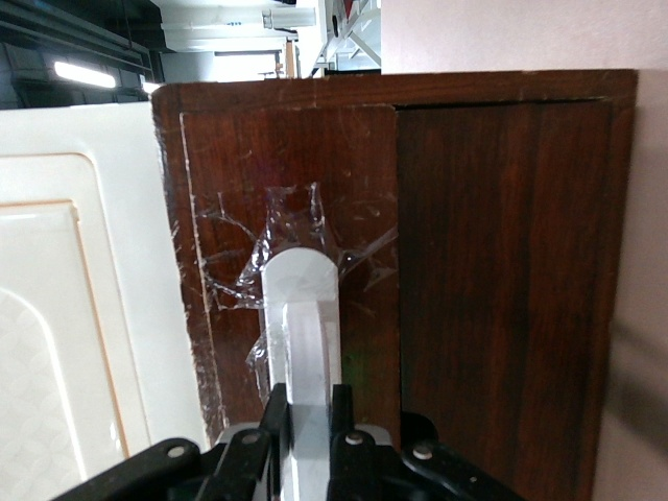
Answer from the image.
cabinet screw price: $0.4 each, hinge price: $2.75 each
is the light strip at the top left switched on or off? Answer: switched on
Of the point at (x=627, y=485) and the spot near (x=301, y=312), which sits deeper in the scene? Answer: point at (x=627, y=485)
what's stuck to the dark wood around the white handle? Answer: clear plastic film or tape
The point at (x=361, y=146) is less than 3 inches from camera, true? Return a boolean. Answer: False
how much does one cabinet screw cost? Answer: $0.4
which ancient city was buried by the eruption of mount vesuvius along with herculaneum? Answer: pompeii
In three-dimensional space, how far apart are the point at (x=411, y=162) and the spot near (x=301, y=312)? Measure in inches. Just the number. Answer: 3
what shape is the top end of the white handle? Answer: rounded
